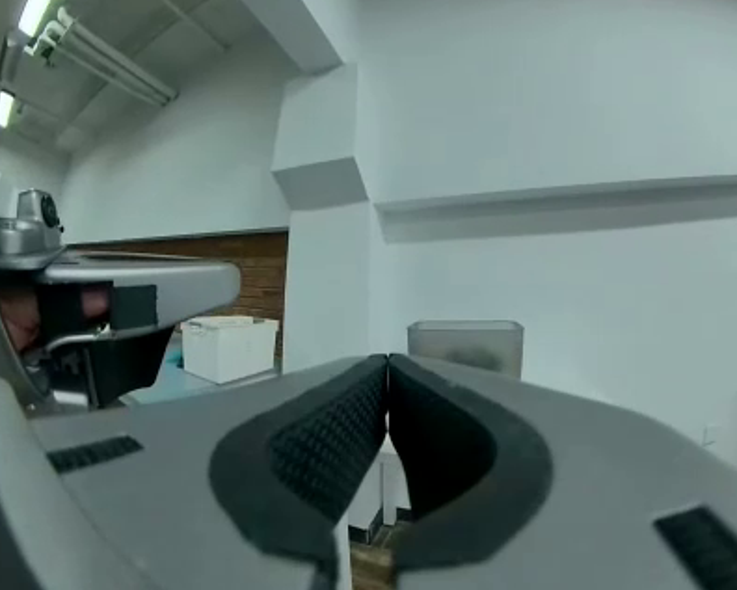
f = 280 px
What is the Euclidean distance between pixel column 397, row 339 and the white perforated box at pixel column 226, row 350? I need it in cm.
roughly 67.6 cm
At what distance from the camera does the white perforated box at pixel column 226, row 350 appear? I need it in cm.
roughly 98.5 cm
What's the z-distance of pixel column 285, row 235 from the camera? I need it in cm.
roughly 147.8 cm
I want to know how far pixel column 514, row 239 is from pixel column 490, row 214. I need it in cm.
roughly 14.3 cm
Work out how far pixel column 388, row 188 is from the camera's viewpoint. I need it in cm.
roughly 107.7 cm
